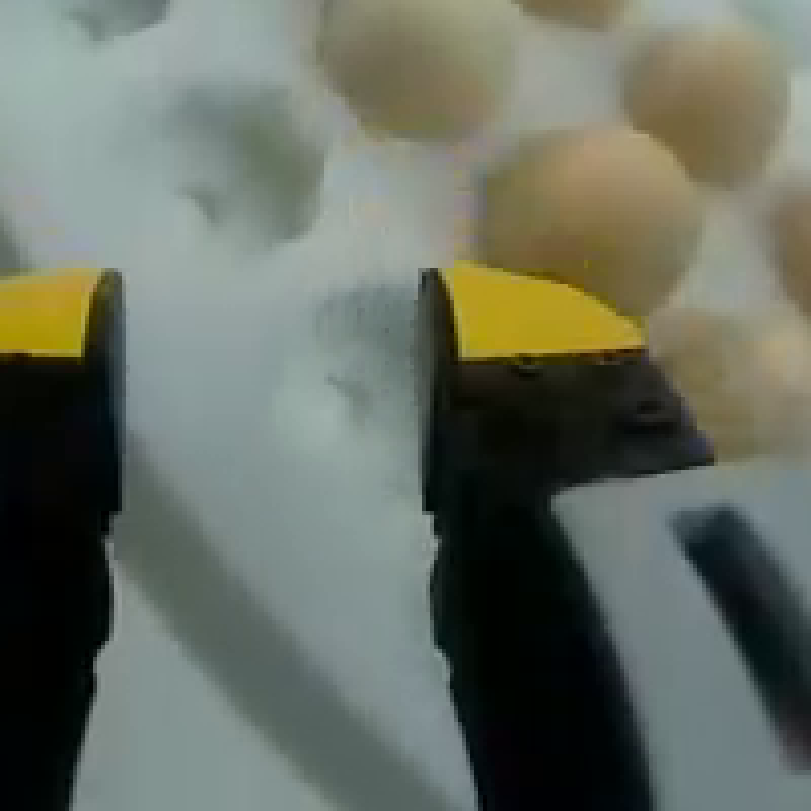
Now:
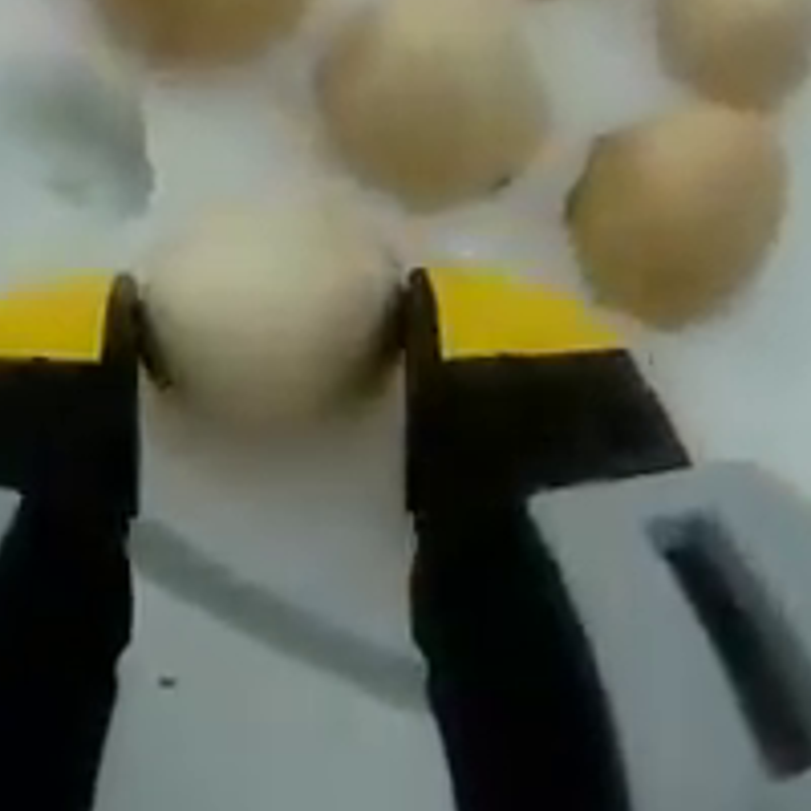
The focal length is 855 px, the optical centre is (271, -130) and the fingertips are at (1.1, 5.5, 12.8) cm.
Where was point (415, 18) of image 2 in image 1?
[755, 337]
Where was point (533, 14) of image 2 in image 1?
out of view
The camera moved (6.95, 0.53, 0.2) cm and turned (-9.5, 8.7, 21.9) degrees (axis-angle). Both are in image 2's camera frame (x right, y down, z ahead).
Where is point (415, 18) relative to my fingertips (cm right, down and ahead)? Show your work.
In image 1: (755, 337)
Lens distortion: too large to triangulate
Depth by eye ~ 14.3 cm
Right of the camera = (x - centre x) * depth / focal length = (415 - 271) * 14.3 / 855 = 2.4 cm
Down from the camera = (y - centre y) * depth / focal length = (18 - (-130)) * 14.3 / 855 = 2.5 cm
From the fingertips = (right, down, depth) - fingertips = (2.4, 2.5, 14.3) - (1.1, 5.5, 12.8) = (1.3, -3.0, 1.5) cm
Between the fingers? no
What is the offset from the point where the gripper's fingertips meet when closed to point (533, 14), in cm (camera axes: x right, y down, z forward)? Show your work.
In image 1: out of view, so can't triangulate
Depth by eye ~ 16.2 cm
Right of the camera ~ 5.2 cm
Down from the camera ~ 2.9 cm
From the fingertips = (right, down, depth) - fingertips = (5.2, 2.9, 16.2) - (1.1, 5.5, 12.8) = (4.1, -2.6, 3.4) cm
Between the fingers? no
